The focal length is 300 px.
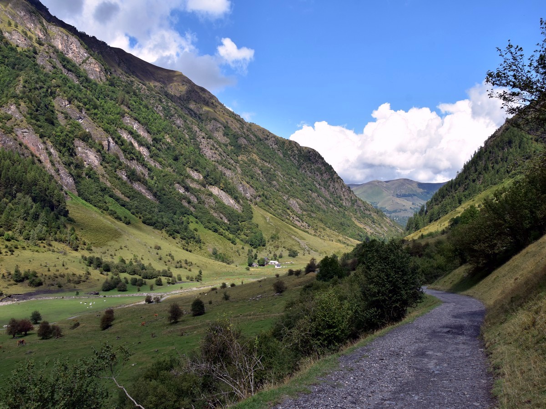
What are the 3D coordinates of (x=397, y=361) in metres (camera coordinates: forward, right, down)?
(16.31, 6.88, 8.66)

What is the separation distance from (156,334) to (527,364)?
239 ft

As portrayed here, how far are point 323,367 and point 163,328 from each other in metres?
68.9

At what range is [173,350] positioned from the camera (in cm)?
5181

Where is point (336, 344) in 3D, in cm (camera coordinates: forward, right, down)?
(2712, 581, 1282)

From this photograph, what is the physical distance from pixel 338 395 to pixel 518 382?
6537 millimetres

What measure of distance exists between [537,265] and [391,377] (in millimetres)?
26162

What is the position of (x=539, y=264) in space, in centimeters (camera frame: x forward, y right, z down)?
(2897, 2606, 590)

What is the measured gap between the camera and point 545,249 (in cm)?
3378

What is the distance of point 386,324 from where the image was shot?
30656mm

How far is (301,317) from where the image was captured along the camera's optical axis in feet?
123

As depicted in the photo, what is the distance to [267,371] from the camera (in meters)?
27.5

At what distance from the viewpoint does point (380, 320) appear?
3164 centimetres

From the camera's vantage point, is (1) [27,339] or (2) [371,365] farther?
(1) [27,339]

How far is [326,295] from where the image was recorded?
102 ft

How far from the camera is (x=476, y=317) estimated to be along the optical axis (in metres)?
26.1

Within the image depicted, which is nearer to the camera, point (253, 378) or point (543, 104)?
point (543, 104)

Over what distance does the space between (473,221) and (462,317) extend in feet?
121

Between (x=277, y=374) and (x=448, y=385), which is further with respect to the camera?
(x=277, y=374)

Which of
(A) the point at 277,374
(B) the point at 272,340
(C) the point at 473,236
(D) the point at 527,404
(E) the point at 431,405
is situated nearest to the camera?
(D) the point at 527,404

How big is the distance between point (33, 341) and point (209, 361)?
7328cm

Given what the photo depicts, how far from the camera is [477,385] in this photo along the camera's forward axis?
12094 mm

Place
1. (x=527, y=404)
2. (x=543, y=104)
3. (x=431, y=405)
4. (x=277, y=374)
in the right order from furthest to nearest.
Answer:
(x=277, y=374)
(x=543, y=104)
(x=431, y=405)
(x=527, y=404)
